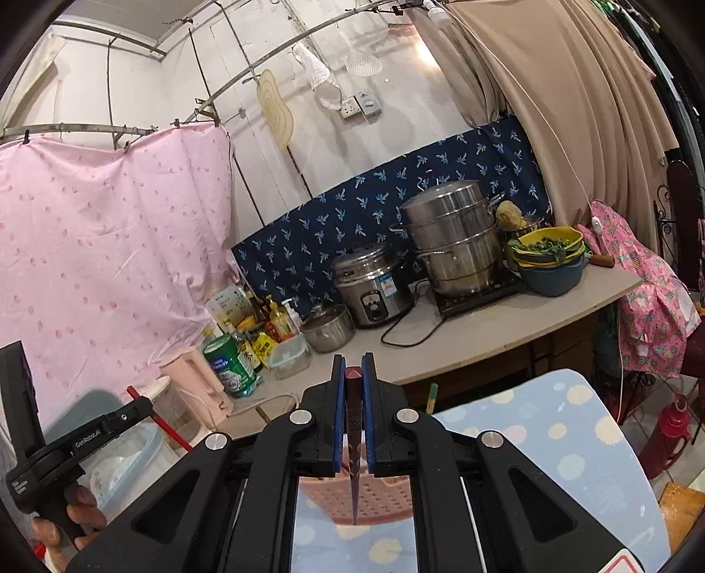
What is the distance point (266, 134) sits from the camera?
1.122 m

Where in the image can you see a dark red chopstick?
[354, 485]

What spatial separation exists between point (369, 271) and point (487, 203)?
43.5 cm

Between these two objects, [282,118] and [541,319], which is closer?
[541,319]

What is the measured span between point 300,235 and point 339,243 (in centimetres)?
18.1

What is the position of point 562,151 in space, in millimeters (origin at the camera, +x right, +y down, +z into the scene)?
(797, -554, 702)

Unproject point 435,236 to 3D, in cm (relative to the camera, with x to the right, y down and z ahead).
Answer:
(23.0, -17.0, 73.5)

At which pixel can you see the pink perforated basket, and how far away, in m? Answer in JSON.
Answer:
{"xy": [388, 498], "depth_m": 0.305}

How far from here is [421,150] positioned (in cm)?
95.5

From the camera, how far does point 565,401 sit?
14.09 inches

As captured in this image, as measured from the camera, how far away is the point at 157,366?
2.260ft

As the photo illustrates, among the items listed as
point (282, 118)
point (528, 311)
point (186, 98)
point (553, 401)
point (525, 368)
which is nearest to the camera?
point (553, 401)

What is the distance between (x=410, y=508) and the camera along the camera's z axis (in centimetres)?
31.4

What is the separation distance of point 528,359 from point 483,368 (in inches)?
6.41

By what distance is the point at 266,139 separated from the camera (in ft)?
3.705

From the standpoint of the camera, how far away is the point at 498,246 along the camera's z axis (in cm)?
74.2

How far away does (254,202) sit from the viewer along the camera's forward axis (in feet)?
4.105

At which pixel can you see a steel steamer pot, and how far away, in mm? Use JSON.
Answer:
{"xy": [454, 238], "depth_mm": 712}

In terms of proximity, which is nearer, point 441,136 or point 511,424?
point 511,424

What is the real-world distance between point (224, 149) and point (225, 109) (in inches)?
10.22

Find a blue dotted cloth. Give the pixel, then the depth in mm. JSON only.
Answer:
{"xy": [551, 441], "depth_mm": 309}
